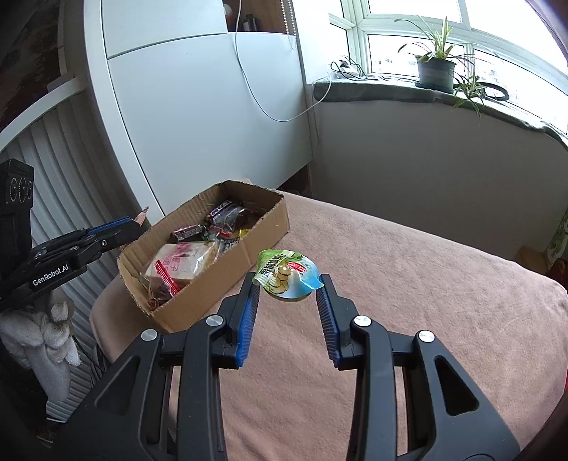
[request] Two claims: the green packet located at (x=287, y=274) is to the left of the potted plant located at (x=435, y=64), or the green packet located at (x=287, y=274) is to the right of the potted plant located at (x=435, y=64), from the camera's view. Which direction appears in the true claim: right or left?
[reply] left
[request] Under the convention that brightness falls off with distance from the lens in a depth image, which object shows up more brightly, the potted plant located at (x=435, y=64) or the green packet located at (x=287, y=274)?
[reply] the green packet
[request] With a gradient filter shading the lower part of the frame, which of the green packet located at (x=287, y=274) or the potted plant located at (x=435, y=64) receives heavier shading?
[reply] the green packet
[request] Would it be incorrect to say the green packet located at (x=287, y=274) sits farther from the lens than the potted plant located at (x=435, y=64)?
[reply] yes
[request] Would a gripper starting at the right edge of the image have more or less risk of hitting the potted plant located at (x=435, y=64) than one at the left edge?
[reply] more
